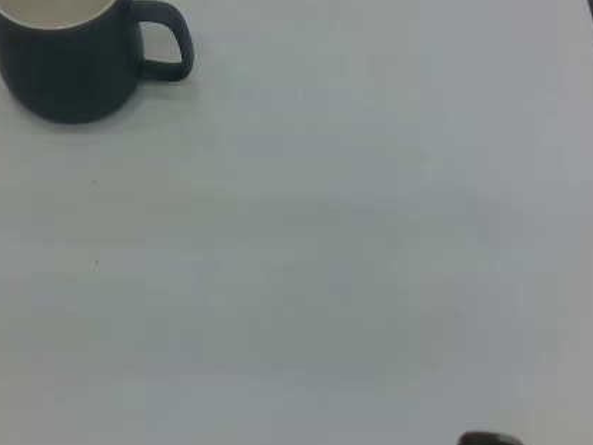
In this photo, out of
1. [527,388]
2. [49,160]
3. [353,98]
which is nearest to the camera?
[527,388]

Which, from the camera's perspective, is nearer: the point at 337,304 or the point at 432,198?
the point at 337,304

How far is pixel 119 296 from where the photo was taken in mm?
503

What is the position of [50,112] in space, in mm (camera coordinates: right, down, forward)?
(-158, -71, 554)

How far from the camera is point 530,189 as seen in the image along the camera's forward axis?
0.56m

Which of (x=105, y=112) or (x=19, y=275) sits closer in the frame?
(x=19, y=275)

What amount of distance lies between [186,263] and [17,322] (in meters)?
0.10

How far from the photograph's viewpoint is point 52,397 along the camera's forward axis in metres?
0.47

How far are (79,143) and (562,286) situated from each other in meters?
0.31

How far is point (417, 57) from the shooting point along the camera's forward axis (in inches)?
24.23

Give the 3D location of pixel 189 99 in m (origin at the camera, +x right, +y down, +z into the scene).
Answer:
(-0.072, -0.082, 0.582)

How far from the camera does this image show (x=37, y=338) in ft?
1.59

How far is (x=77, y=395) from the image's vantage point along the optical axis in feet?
1.54

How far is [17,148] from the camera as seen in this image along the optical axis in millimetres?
551

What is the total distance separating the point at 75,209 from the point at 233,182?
10.1 centimetres

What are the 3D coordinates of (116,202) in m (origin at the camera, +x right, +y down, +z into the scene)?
(-0.112, -0.013, 0.536)

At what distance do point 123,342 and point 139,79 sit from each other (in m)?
0.19

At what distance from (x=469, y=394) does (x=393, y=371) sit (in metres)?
0.04

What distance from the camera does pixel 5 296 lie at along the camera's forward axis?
0.50m

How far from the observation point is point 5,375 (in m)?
0.47

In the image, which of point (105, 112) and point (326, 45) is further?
point (326, 45)

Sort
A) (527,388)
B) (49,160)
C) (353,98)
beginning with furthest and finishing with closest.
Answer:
(353,98) → (49,160) → (527,388)

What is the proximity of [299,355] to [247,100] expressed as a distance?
186mm
